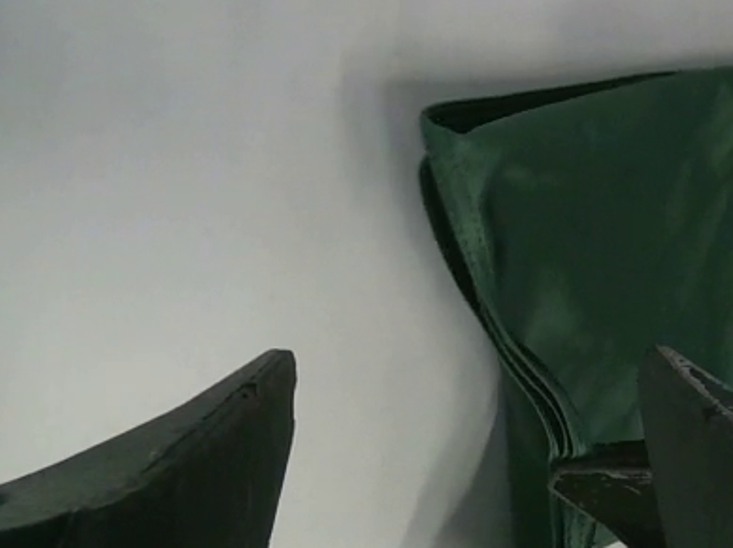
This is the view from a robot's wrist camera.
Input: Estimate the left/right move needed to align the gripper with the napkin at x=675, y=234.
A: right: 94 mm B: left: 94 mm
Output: A
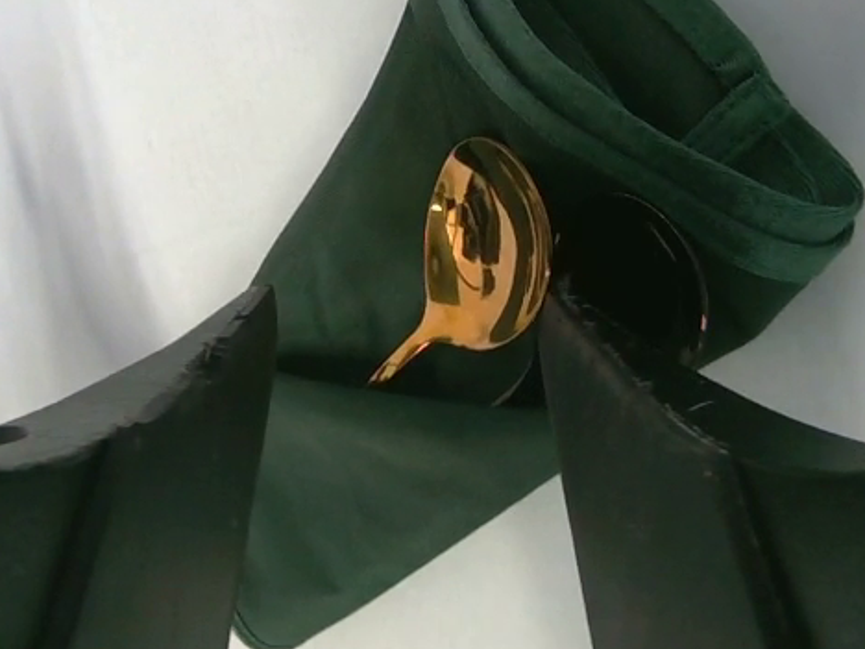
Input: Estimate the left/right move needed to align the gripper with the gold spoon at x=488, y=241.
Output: Right: 16 mm
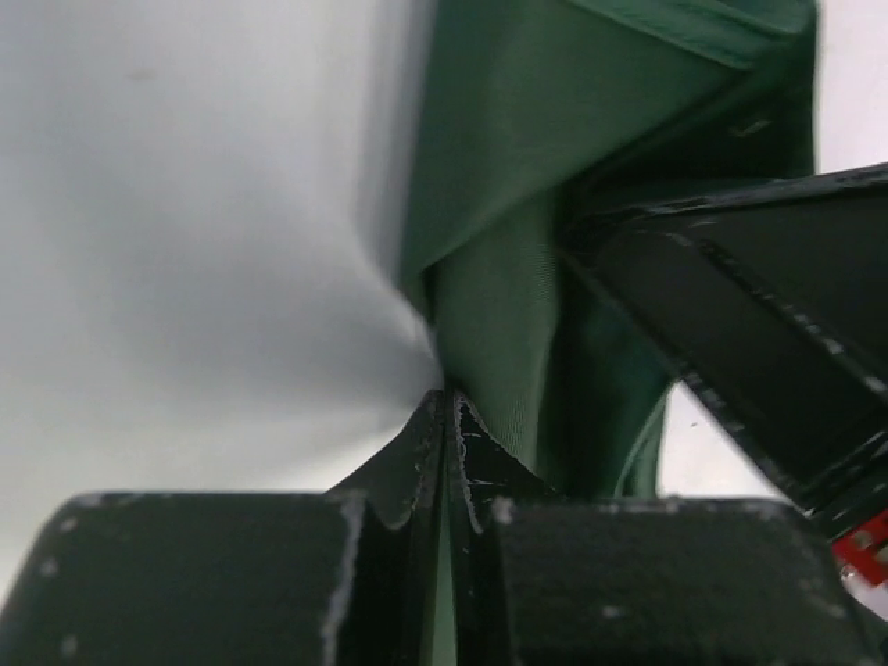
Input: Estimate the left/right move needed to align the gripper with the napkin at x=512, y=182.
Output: Right: 18 mm
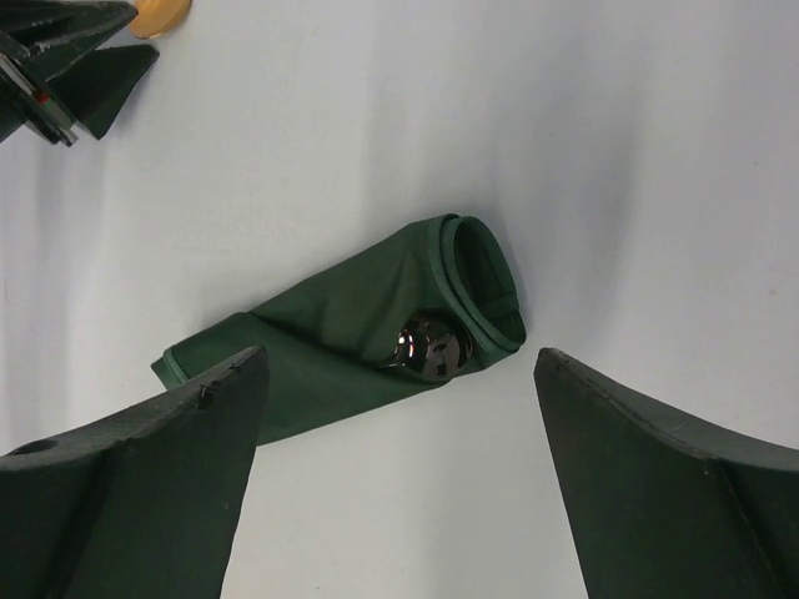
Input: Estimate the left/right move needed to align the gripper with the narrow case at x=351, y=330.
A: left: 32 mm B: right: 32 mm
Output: A
